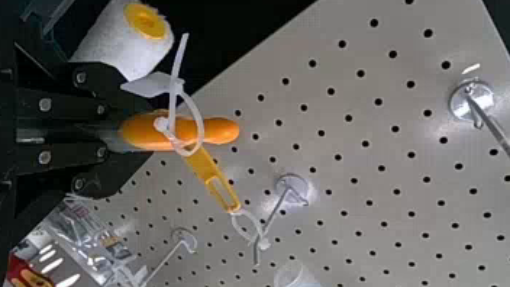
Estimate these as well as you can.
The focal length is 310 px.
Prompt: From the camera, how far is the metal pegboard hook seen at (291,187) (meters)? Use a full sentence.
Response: In camera coordinates, the metal pegboard hook seen at (291,187) has a depth of 0.319 meters.

